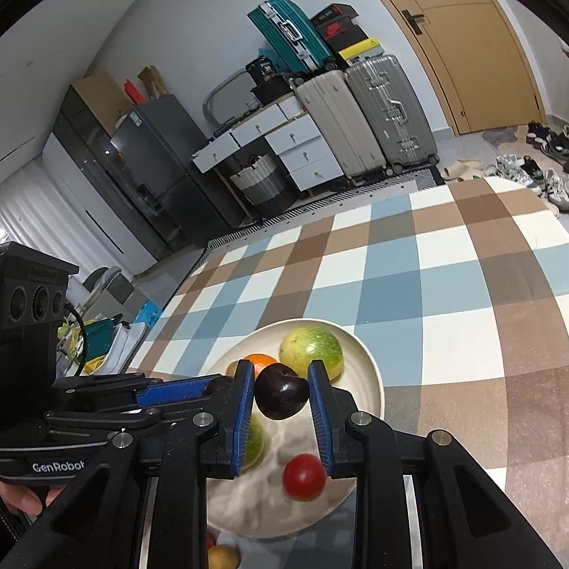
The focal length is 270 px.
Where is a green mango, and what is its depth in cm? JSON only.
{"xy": [256, 440], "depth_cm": 17.9}
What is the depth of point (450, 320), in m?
0.19
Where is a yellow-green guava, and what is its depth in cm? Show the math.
Position in the image: (310, 350)
Edges: (280, 344), (343, 357)
Size in the image = √((343 - 280)² + (357 - 344)²) = 64 px
Real size ≈ 5.1 cm
Distance from the camera = focal length × real size / size in the image = 270 × 5.1 / 64 = 21.5 cm
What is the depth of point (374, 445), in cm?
6.5
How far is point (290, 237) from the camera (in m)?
0.47
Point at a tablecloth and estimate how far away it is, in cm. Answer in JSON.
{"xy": [463, 272], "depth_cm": 21.4}
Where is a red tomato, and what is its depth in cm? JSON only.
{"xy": [304, 475], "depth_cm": 14.3}
